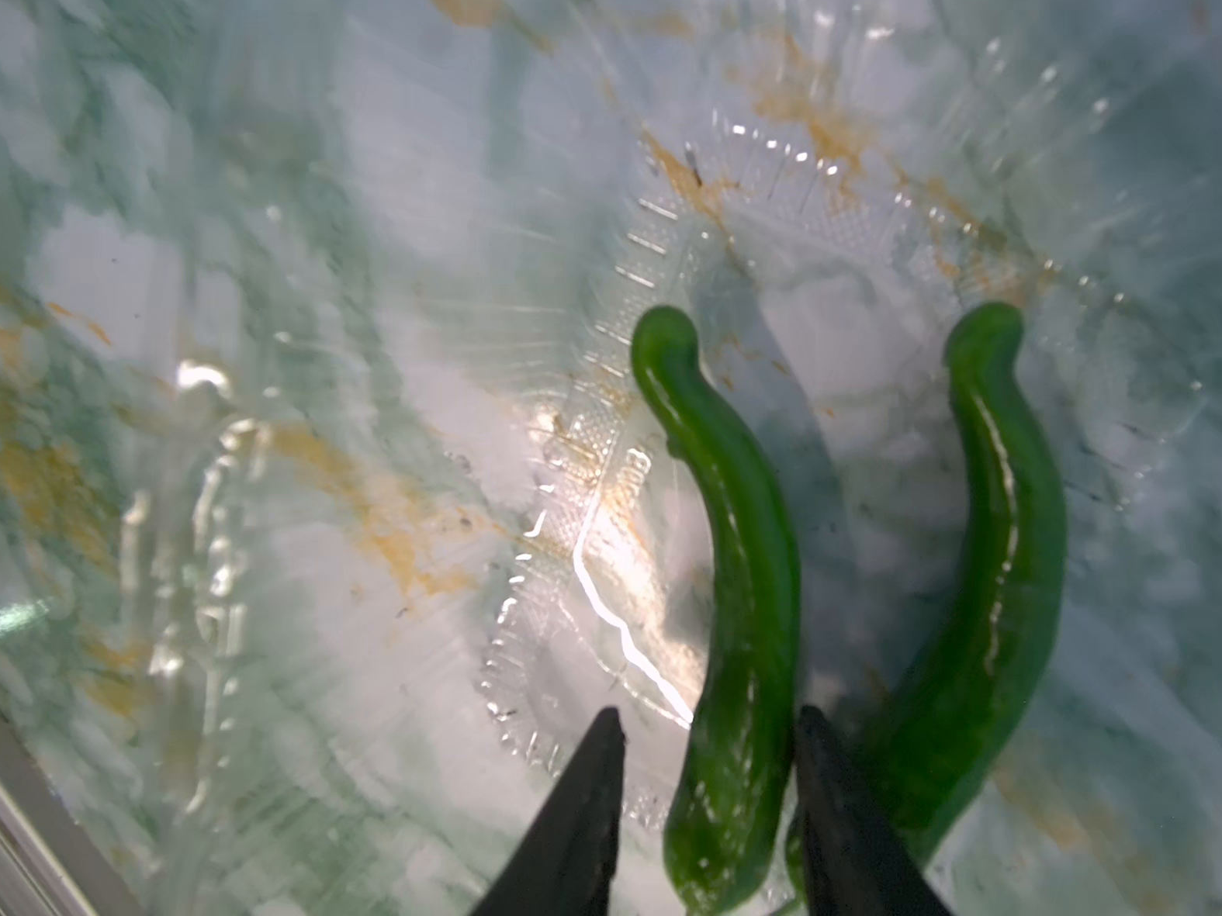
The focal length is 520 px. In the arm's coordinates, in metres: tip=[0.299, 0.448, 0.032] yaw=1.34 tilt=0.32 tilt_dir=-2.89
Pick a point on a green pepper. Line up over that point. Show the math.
Green pepper: at (735, 772)
Going straight down, the gripper lands at: (692, 738)
Gap right in the image ≈ 0.008 m
Gap up in the image ≈ -0.001 m
Image right, in the arm's axes = (cos(yaw), sin(yaw)) = (cos(1.34), sin(1.34)) = (0.229, 0.973)
Image up, in the arm's axes = (-sin(yaw), cos(yaw)) = (-0.973, 0.229)
Move = gap right × image right + gap up × image up = 0.008 × (0.229, 0.973) + (-0.001) × (-0.973, 0.229) = (0.003, 0.008) m
Target = tip + move = (0.299, 0.448) + (0.003, 0.008) = (0.302, 0.456) m
Distance to move = √(0.003² + 0.008²) = 0.009 m
Lined up before moving (within 0.02 m)? 0.009 < 0.02, so yes
